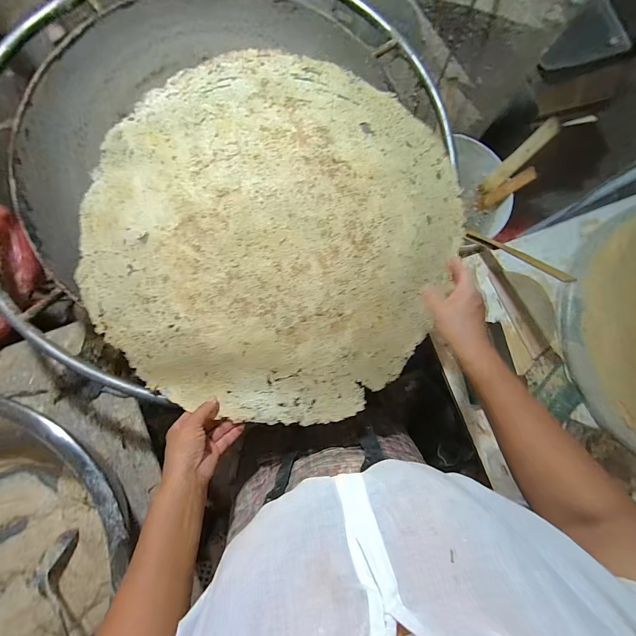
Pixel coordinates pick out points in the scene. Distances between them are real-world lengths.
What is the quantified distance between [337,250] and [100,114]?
0.43 m

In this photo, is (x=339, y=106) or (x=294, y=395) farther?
(x=339, y=106)

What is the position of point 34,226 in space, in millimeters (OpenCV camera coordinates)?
(-430, -139, 474)

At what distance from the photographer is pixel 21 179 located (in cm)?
47.9

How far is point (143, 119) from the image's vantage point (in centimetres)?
50.3

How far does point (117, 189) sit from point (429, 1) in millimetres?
762

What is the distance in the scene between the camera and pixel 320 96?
54.0 cm

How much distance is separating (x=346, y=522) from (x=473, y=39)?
0.97 metres

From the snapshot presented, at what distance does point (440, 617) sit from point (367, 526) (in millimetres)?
66

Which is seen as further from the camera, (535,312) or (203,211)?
(535,312)

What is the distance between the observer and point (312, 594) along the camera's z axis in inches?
7.81

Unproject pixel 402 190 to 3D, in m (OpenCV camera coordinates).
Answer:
(0.144, -0.219, 0.535)

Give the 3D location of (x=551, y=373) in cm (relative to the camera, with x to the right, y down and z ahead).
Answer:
(52.4, 12.4, 70.0)

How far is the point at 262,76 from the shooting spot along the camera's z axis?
1.757 ft

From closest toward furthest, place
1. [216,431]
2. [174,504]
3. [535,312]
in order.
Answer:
[174,504], [216,431], [535,312]

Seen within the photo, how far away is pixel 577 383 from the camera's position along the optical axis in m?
0.69

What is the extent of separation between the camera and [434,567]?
0.21m

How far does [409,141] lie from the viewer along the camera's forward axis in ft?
1.81

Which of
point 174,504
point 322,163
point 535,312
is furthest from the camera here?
point 535,312

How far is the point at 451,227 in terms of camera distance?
0.55 meters

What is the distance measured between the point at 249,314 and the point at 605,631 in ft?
1.47

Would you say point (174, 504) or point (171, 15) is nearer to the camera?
point (174, 504)

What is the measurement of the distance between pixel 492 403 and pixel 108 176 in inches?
24.93
